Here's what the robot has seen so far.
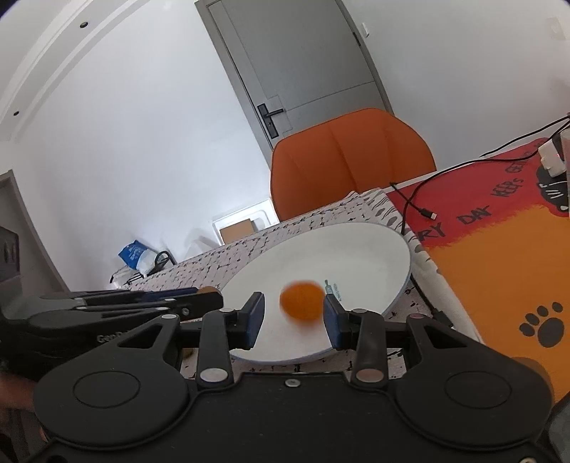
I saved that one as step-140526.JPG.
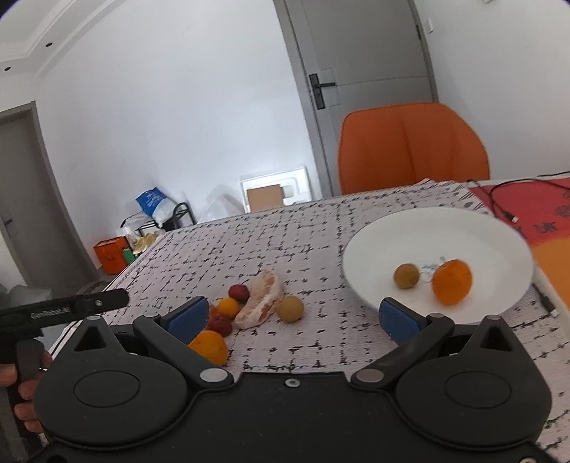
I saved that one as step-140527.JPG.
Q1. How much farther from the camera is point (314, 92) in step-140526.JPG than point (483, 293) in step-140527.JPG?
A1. 130.1 cm

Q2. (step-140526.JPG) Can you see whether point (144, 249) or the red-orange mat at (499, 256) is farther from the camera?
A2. point (144, 249)

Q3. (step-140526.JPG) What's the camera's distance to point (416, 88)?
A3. about 105.8 cm

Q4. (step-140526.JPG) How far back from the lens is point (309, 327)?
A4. about 23.3 cm

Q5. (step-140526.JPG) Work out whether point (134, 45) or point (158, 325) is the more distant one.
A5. point (134, 45)

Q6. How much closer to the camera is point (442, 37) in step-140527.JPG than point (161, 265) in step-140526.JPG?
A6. 88.0 cm

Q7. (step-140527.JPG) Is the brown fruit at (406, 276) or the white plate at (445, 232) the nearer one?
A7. the brown fruit

